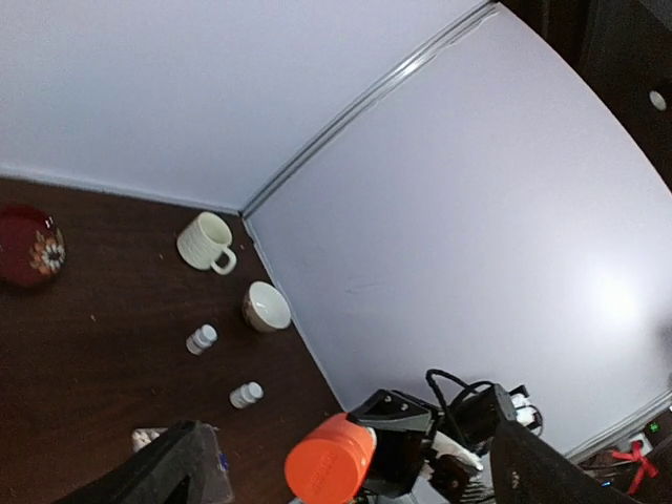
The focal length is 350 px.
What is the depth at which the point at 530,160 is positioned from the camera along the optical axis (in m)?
0.705

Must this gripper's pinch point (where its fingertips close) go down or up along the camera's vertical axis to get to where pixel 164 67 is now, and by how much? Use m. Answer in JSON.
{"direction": "up", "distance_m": 0.402}

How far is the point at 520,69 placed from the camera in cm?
70.7

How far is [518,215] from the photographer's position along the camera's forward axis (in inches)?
28.37

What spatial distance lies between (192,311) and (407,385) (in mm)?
530

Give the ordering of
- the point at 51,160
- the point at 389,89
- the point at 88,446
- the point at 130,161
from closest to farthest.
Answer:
the point at 88,446 → the point at 51,160 → the point at 130,161 → the point at 389,89

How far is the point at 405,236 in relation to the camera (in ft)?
2.758

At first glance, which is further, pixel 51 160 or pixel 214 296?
pixel 214 296

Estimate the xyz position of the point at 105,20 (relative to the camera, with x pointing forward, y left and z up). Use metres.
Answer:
(0.366, 0.367, 0.372)

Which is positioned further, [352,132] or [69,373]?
[352,132]

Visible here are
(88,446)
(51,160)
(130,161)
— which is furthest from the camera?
(130,161)

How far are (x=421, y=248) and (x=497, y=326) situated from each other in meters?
0.254

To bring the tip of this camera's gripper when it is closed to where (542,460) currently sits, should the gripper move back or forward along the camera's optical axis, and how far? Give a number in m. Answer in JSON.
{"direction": "back", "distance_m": 0.024}

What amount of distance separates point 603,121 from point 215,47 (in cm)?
84.1

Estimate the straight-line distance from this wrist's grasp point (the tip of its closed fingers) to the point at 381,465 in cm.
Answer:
27.4

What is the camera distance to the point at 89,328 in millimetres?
445

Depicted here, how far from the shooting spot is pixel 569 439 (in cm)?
63.8

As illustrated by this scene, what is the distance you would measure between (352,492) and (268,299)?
2.052ft

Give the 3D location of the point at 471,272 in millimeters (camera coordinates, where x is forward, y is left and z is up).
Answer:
(766, -287, -21)

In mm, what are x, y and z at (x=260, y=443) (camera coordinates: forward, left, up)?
(575, 153, -329)

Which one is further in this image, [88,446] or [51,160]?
[51,160]

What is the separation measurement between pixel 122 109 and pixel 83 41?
0.165 m

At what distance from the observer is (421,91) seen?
0.824 meters

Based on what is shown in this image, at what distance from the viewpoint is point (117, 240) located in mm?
587

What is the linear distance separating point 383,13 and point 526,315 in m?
0.753

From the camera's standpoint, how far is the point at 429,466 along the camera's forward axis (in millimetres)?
299

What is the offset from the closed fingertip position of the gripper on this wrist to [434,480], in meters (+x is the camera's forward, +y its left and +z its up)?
(0.179, -0.080, -0.144)
